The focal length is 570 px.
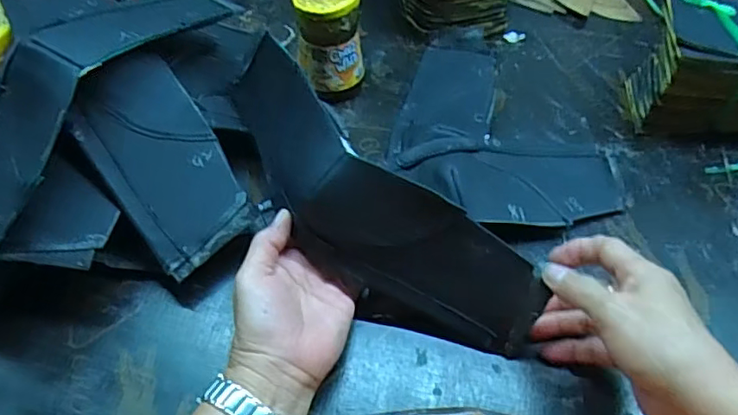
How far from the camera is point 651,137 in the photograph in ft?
1.734

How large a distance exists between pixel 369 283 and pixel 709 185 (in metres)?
0.318

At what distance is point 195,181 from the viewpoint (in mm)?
429

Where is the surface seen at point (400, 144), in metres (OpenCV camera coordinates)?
(0.028, -0.055, 0.497)

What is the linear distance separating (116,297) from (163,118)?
140 mm

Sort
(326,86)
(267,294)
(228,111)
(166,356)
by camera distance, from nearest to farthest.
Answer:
(267,294), (166,356), (228,111), (326,86)

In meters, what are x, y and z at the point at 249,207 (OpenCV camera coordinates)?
(-0.092, 0.000, 0.437)

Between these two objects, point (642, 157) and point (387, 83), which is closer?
point (642, 157)

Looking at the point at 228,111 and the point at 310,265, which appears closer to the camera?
the point at 310,265

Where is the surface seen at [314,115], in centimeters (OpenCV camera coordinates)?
(-3.7, -6.3, 38.7)

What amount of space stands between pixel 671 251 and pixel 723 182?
98mm

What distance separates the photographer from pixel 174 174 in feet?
1.396

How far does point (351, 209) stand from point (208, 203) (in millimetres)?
123

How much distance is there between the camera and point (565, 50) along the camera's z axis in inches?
23.96

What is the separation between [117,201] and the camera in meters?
0.407

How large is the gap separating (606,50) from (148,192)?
18.99 inches

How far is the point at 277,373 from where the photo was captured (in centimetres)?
34.6

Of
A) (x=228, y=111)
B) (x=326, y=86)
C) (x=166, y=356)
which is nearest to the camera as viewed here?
(x=166, y=356)

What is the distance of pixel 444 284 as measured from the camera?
38.7 centimetres

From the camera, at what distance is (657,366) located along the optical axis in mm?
293

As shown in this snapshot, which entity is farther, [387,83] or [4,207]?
[387,83]

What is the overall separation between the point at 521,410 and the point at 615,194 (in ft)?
0.695

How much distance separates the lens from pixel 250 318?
0.349 metres
